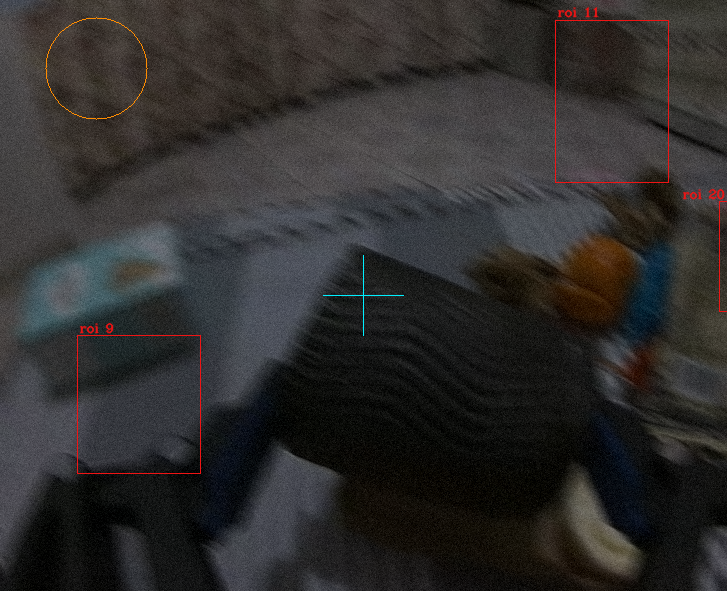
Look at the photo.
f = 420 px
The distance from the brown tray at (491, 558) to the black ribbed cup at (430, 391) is 0.09 m.
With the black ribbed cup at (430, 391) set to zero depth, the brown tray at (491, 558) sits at 0.04 m.
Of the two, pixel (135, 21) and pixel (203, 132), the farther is pixel (203, 132).
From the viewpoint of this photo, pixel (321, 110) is 2.09 m away.
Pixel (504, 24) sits 2.24 m from the camera.
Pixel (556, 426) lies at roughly 0.08 m from the camera.
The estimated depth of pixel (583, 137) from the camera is 1.56 m.
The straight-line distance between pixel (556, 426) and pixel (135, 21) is 2.14 m.
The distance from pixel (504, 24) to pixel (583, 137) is 1.30 m.
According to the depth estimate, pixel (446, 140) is 1.61 m from the camera.
